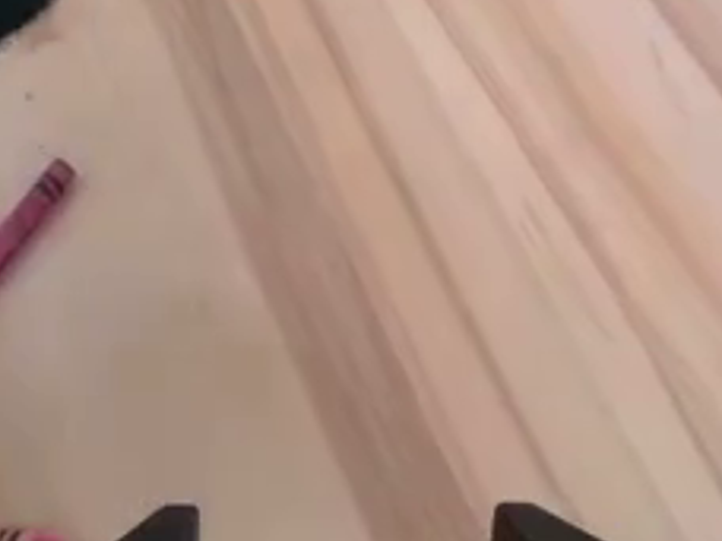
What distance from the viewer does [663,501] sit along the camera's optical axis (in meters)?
0.27

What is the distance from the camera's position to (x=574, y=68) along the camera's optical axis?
0.32 meters

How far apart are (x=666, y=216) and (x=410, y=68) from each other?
91 millimetres

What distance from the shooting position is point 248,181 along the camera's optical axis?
0.32m

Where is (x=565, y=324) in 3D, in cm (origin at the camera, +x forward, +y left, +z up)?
(29.1, -5.5, -1.5)

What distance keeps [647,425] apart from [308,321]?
0.10 metres

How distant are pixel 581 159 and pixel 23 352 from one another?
17.6 cm

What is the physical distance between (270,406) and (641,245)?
0.371 feet

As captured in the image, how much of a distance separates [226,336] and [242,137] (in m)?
0.07

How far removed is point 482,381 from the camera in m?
0.29

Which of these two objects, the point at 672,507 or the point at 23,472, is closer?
the point at 672,507

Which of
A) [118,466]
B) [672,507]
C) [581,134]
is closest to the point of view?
[672,507]

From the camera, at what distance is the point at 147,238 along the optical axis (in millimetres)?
318

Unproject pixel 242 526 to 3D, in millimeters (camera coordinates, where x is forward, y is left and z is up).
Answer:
(277, 33, -71)

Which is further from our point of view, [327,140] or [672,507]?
[327,140]

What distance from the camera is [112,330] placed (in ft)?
1.01

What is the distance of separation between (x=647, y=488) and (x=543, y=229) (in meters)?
0.08

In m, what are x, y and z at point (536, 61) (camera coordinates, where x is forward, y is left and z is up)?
(0.326, -0.052, 0.063)

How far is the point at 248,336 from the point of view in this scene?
301 millimetres

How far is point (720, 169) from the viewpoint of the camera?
30.4cm

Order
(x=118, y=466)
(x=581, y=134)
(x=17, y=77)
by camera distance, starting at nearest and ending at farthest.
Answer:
(x=118, y=466) < (x=581, y=134) < (x=17, y=77)

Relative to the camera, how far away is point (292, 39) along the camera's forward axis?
1.121ft

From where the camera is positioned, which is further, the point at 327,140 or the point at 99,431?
the point at 327,140
